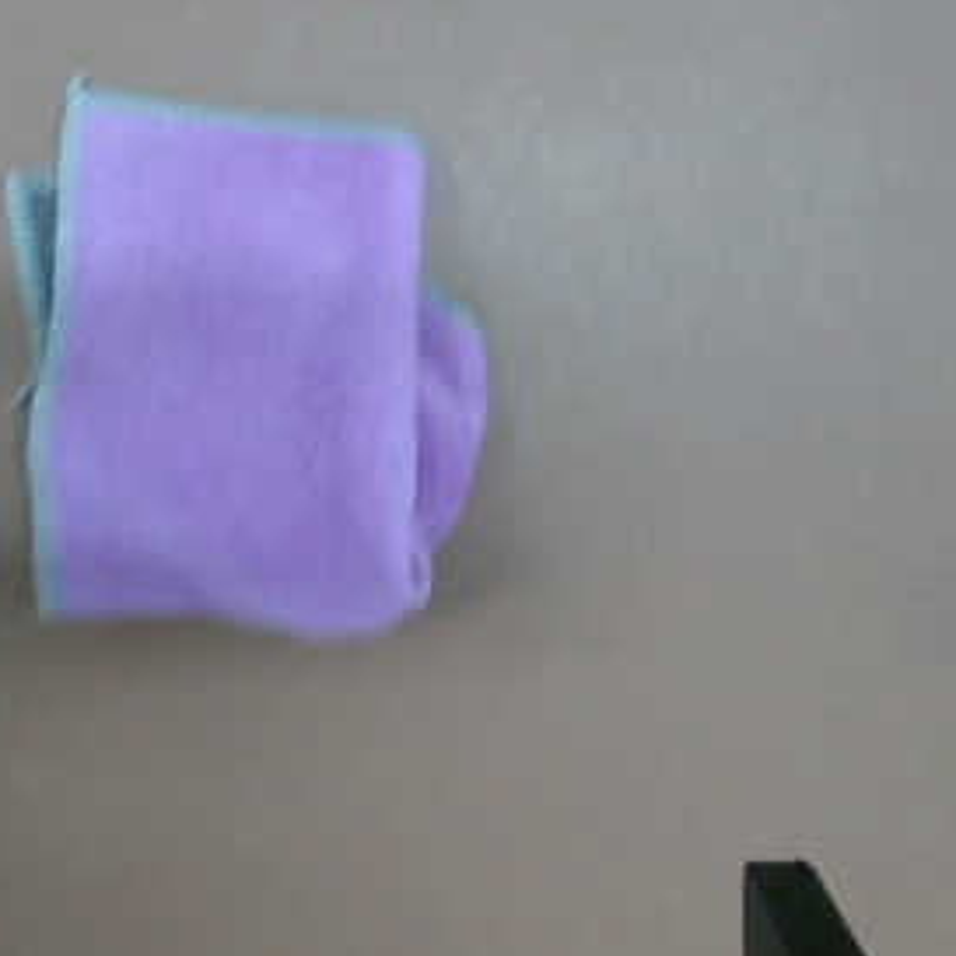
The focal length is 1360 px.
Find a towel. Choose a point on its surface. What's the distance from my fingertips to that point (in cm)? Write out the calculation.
Where the fingertips would meet: pixel (350, 884), depth ≈ 16.4 cm
Towel: pixel (257, 400), depth ≈ 40.3 cm
Forward = object depth - fingertip depth = 40.3 - 16.4 = 23.9 cm
Right of the fingertips ≈ -4.3 cm
Down from the fingertips ≈ -5.7 cm
Distance = sqrt(forward^2 + right^2 + down^2) = sqrt(23.9^2 + (-4.3)^2 + (-5.7)^2) = 24.9 cm
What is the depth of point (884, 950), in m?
0.439
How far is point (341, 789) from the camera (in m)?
0.422
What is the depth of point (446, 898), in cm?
42.7
